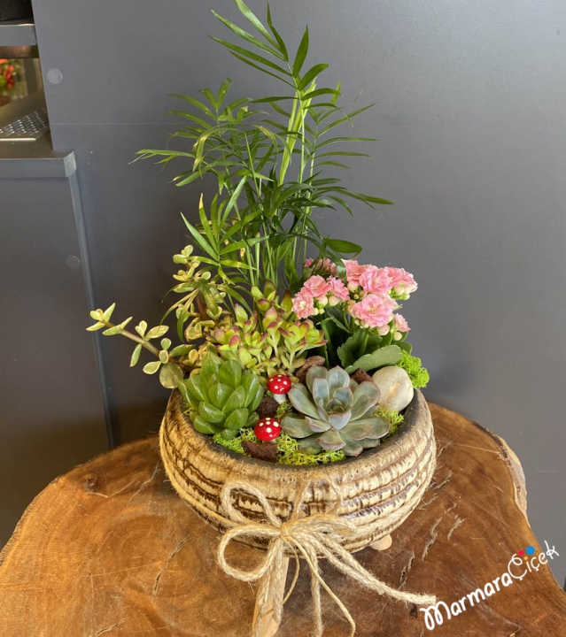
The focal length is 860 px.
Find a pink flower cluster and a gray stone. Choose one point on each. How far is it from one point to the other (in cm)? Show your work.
Pink flower cluster: pixel (359, 295), depth ≈ 79.7 cm
Gray stone: pixel (393, 387), depth ≈ 79.6 cm
Difference across the image ≈ 9.2 cm
Depth difference = 79.7 - 79.6 = 0.1 cm
Total distance = sqrt(difference across the image^2 + depth difference^2) = sqrt(9.2^2 + 0.1^2) = 9.2 cm
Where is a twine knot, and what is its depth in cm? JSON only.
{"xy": [303, 545], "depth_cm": 69.4}
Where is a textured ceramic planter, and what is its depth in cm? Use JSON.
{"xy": [352, 479], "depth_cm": 72.0}
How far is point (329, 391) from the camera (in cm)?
75.6
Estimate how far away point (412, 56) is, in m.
0.893
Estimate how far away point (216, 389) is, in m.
0.745
